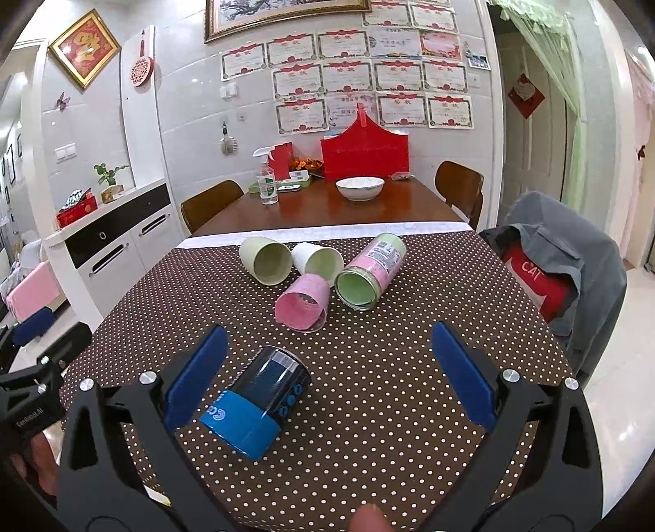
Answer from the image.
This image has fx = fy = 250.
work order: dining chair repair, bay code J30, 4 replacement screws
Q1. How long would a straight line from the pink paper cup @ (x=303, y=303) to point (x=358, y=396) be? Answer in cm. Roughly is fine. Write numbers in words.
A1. fifteen centimetres

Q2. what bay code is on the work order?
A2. it's J30

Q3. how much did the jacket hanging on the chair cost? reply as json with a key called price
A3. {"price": "can't tell from the photo"}

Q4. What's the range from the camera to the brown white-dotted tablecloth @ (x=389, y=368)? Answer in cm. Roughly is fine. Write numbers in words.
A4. twenty-seven centimetres

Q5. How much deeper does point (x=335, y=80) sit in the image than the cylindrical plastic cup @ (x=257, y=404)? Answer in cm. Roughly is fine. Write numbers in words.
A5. ninety-four centimetres

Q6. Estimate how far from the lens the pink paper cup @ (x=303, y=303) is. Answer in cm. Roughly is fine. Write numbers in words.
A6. thirty-four centimetres

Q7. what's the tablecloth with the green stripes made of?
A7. it has white dots, not green stripes

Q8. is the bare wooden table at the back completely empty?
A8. no, there are several things on it, including a bottle and a bowl.

